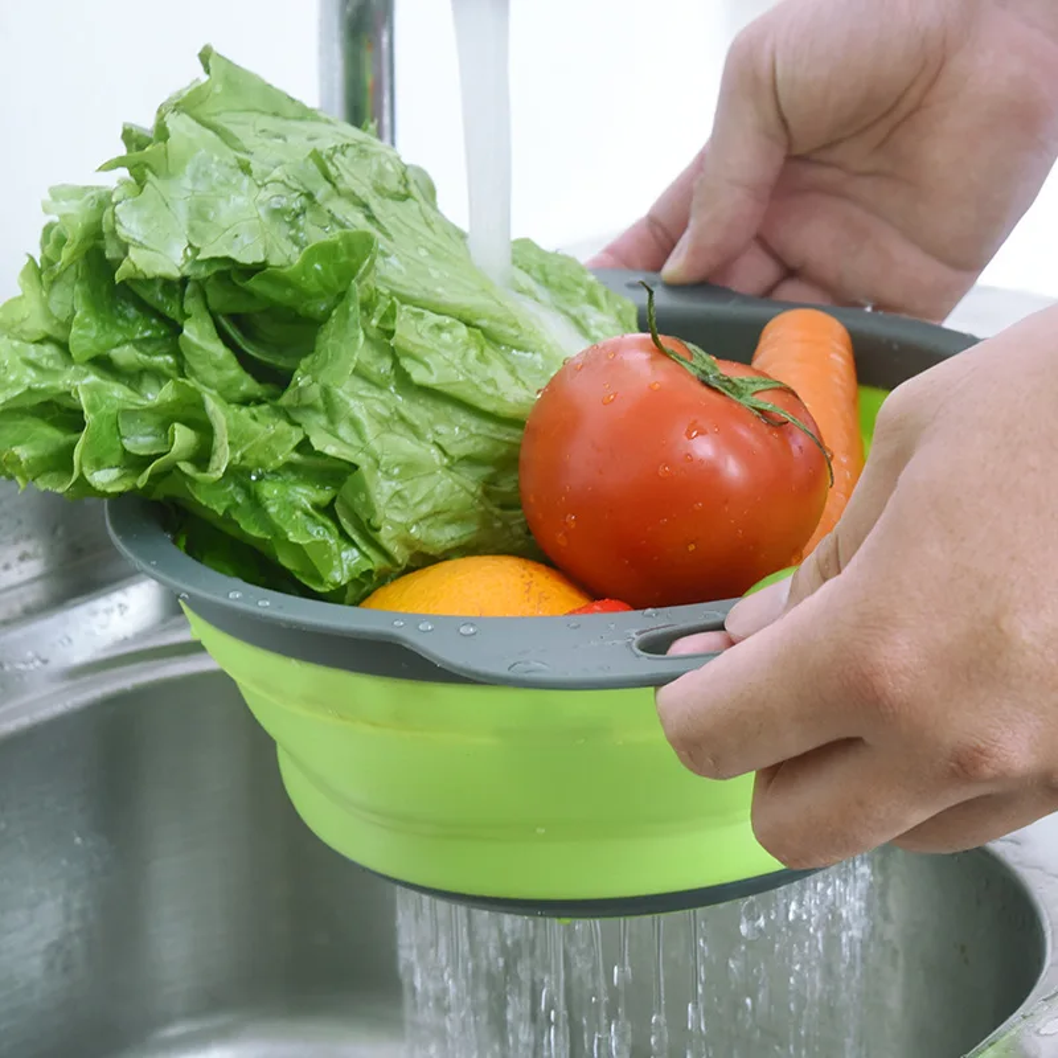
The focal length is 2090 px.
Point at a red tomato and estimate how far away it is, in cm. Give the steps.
Position in the image: (665, 478)
Edges: (525, 438), (816, 520)
Apparent span = √((816 − 525)² + (520 − 438)²) = 302 px
Real span ≈ 8.1 cm
Distance from the camera = focal length × real span / apparent span = 2090 × 8.1 / 302 = 56.1 cm
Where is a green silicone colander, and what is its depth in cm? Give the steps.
Position in the image: (504, 702)
Edges: (292, 795), (974, 339)
Apparent span = √((974 − 292)² + (795 − 339)²) = 820 px
Real span ≈ 21.2 cm
Distance from the camera = focal length × real span / apparent span = 2090 × 21.2 / 820 = 54.0 cm
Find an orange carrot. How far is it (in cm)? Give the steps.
Position in the image: (821, 393)
Edges: (798, 308), (832, 528)
Apparent span = √((832 − 798)² + (528 − 308)²) = 223 px
Real span ≈ 7.0 cm
Distance from the camera = focal length × real span / apparent span = 2090 × 7.0 / 223 = 65.6 cm
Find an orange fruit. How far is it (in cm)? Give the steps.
Position in the image: (480, 589)
Edges: (361, 605), (589, 597)
Apparent span = √((589 − 361)² + (605 − 597)²) = 228 px
Real span ≈ 6.2 cm
Distance from the camera = focal length × real span / apparent span = 2090 × 6.2 / 228 = 56.8 cm
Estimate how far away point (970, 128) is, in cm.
79.3
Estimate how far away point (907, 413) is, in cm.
43.1
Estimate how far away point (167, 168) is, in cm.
56.5
